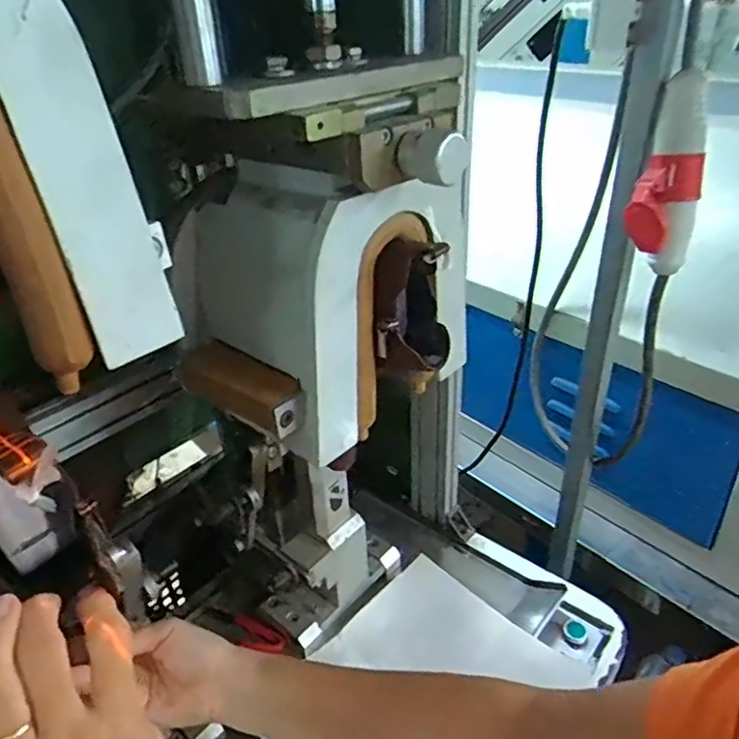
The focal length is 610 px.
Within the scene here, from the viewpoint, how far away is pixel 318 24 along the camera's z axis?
420 millimetres

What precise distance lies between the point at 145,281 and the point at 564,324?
751 mm

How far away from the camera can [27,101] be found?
9.87 inches

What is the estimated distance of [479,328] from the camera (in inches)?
42.16

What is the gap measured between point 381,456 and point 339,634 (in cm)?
28.8

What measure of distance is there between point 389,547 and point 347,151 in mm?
569

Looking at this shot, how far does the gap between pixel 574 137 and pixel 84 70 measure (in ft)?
3.252

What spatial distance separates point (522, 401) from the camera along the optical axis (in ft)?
3.550

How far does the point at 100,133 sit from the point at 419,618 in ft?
2.048

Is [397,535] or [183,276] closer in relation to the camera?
[183,276]

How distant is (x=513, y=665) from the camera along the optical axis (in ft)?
2.177

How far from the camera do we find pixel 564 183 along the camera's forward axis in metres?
1.200

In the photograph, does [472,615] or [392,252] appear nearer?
[392,252]

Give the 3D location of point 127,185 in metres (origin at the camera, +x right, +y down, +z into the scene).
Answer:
(-0.117, -0.089, 0.293)

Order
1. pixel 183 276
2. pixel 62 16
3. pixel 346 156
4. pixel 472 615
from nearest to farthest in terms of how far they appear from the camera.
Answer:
pixel 62 16 → pixel 346 156 → pixel 183 276 → pixel 472 615

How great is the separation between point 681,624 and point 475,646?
0.408 meters

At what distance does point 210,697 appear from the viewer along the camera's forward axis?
448 mm

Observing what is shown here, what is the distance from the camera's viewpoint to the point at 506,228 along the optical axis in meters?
1.480

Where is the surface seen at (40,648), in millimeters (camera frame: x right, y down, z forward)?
(-145, 123, 267)

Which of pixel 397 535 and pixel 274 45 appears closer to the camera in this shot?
pixel 274 45

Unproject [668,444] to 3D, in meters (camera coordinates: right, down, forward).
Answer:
(0.440, 0.110, 0.890)

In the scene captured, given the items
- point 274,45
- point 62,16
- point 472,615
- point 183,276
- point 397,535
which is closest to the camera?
point 62,16

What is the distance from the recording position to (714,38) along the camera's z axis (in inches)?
59.77
